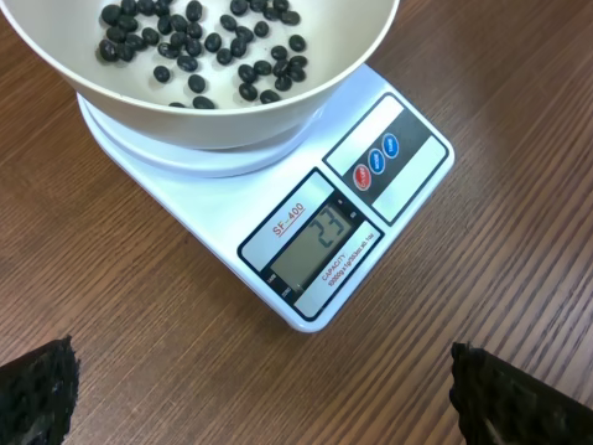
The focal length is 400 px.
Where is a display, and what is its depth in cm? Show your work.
Pixel: (315, 244)
Edge pixels: (284, 281), (342, 214)
Size in pixels = √((342 - 284)² + (281 - 214)²) = 89 px
True size ≈ 5.0 cm
Distance = focal length × true size / size in pixels = 400 × 5.0 / 89 = 22.5 cm
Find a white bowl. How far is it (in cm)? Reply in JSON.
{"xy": [344, 24], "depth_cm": 20.9}
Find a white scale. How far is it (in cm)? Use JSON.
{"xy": [298, 205], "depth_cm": 22.3}
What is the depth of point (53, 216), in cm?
22.6
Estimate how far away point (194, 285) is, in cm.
22.6
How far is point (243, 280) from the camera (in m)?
0.21
